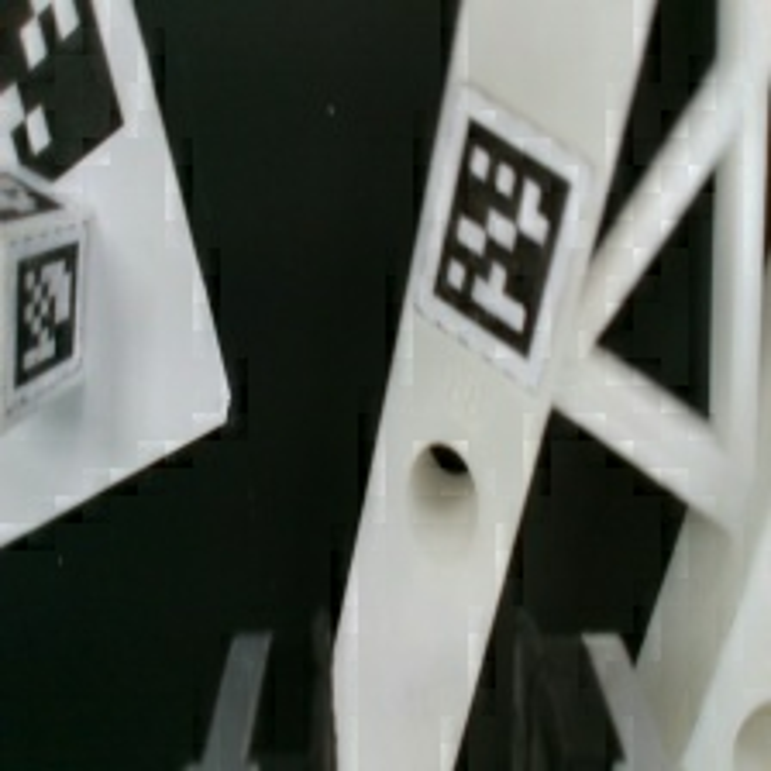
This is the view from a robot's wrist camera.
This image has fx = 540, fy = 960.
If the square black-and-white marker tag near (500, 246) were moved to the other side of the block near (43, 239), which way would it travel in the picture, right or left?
Left.

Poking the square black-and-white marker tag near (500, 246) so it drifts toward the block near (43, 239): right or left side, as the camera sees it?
Right.

